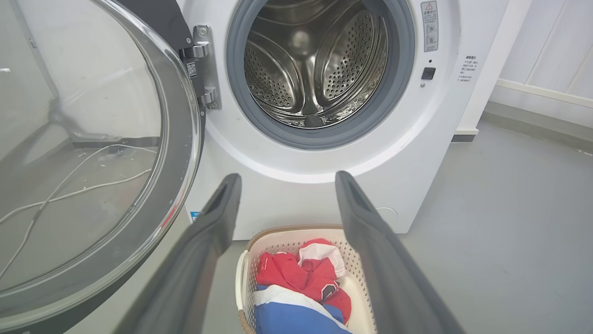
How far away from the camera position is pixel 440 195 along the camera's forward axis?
35.38 inches

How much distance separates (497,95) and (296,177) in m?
1.819

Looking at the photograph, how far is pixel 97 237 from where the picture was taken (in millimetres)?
286

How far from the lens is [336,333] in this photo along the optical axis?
409 mm

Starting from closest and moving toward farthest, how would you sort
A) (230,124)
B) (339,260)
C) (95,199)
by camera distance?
(95,199), (230,124), (339,260)

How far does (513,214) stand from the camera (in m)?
0.814

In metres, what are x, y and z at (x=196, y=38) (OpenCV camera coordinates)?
(-0.166, -0.212, 0.386)

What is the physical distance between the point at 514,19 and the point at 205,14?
4.086 ft

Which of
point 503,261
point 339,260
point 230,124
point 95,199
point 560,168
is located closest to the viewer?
point 95,199

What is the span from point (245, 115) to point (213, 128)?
0.069 metres

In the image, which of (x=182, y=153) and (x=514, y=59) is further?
(x=514, y=59)

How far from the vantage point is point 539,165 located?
106.6 cm

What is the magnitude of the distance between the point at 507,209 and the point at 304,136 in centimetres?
84.0

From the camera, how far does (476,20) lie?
38.0cm

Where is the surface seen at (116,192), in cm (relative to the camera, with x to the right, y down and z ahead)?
(-22.5, 3.3, 29.6)

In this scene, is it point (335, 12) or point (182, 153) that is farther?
point (335, 12)

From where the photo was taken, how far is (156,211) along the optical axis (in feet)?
1.051

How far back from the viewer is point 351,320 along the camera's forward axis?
0.526 meters

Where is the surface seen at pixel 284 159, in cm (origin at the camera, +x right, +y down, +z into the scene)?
(-2.8, -1.7, 53.6)

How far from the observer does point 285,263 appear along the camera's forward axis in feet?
1.661

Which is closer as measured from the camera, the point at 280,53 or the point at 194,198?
the point at 194,198

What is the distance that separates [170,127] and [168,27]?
0.430ft

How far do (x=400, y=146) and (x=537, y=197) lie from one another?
0.821 metres
